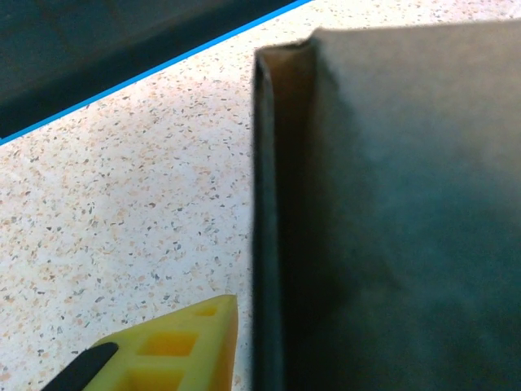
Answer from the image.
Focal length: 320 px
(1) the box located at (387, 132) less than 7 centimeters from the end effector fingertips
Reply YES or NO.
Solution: NO
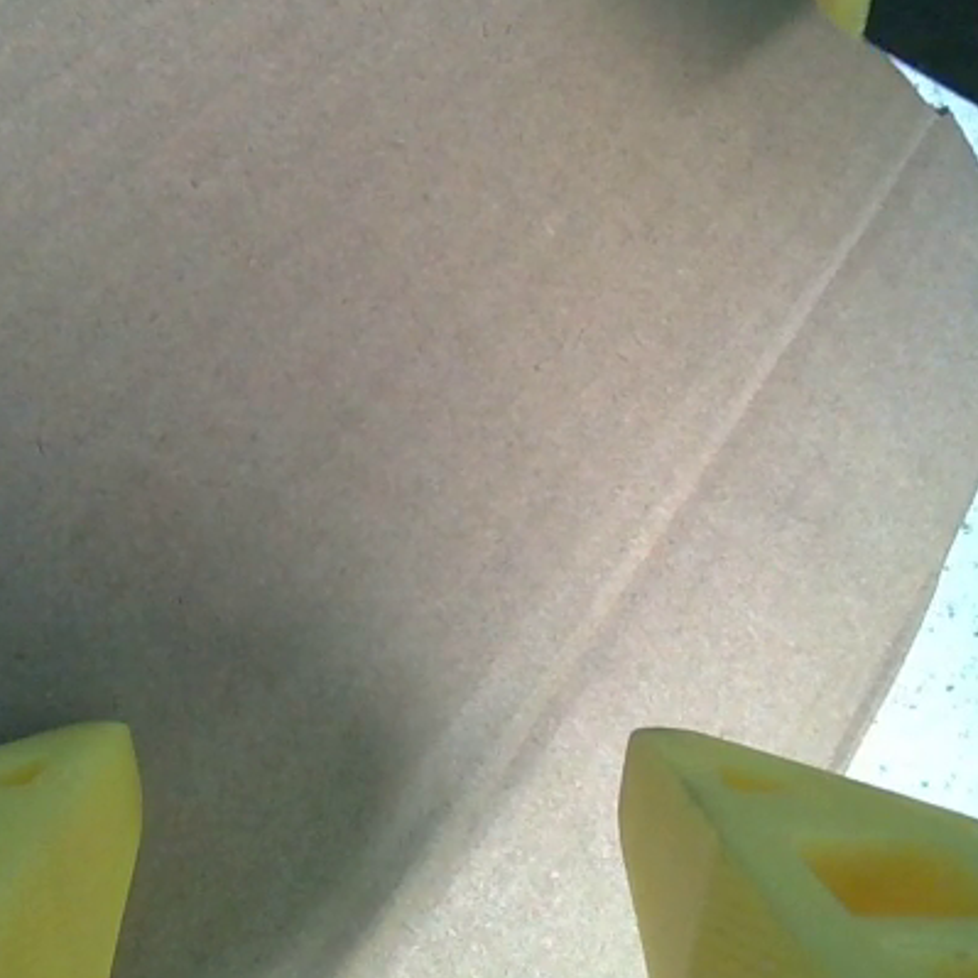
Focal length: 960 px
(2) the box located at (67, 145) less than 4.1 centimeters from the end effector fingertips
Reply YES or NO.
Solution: NO
